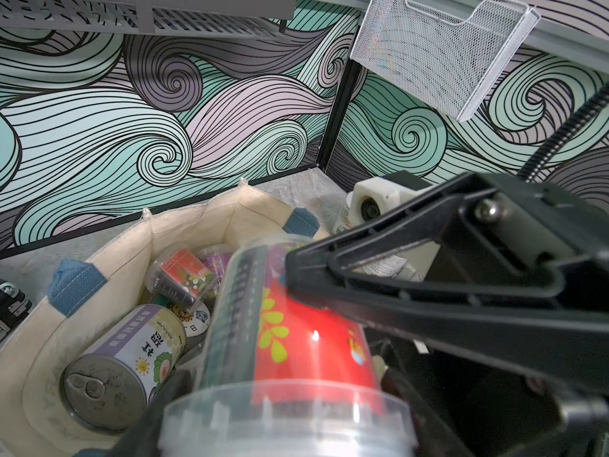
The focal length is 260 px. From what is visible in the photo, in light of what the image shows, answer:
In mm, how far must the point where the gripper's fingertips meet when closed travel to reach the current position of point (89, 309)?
209

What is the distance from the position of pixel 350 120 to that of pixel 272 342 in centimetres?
74.4

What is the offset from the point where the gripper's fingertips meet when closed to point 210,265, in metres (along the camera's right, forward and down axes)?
(-0.120, 0.240, -0.006)

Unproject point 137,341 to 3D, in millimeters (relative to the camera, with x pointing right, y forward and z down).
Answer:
(-153, 218, 96)

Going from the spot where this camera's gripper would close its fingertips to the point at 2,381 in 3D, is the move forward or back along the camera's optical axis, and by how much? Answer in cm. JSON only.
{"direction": "forward", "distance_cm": 5.6}

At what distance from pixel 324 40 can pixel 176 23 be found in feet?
1.34

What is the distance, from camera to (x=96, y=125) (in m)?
0.40

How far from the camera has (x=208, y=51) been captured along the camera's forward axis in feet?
1.45

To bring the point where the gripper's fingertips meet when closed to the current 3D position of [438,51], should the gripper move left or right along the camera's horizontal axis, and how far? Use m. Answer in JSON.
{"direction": "right", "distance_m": 0.242}

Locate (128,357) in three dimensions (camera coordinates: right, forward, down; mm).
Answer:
(-150, 203, 103)

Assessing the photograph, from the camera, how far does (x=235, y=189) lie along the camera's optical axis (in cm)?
29.1

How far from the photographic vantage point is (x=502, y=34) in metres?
0.42

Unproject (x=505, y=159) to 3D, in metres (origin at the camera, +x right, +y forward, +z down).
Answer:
(0.379, 0.526, -0.123)

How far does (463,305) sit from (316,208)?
0.59 m

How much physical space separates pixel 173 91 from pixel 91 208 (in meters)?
0.26

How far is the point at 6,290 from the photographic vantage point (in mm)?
298

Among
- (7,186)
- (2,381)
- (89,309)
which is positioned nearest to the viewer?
(2,381)

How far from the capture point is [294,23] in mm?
513

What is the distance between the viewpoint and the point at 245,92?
1.766 feet

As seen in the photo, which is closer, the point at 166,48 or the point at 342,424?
the point at 342,424

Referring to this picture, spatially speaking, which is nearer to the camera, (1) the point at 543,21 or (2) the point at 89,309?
(2) the point at 89,309

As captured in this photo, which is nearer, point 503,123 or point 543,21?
point 543,21

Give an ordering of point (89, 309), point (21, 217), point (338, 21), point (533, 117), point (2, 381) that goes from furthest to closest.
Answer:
1. point (338, 21)
2. point (533, 117)
3. point (21, 217)
4. point (89, 309)
5. point (2, 381)

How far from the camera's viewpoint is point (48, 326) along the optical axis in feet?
0.58

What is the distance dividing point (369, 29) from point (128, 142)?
1.700ft

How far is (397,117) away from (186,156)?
1.644 ft

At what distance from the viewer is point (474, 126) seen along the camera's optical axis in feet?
1.78
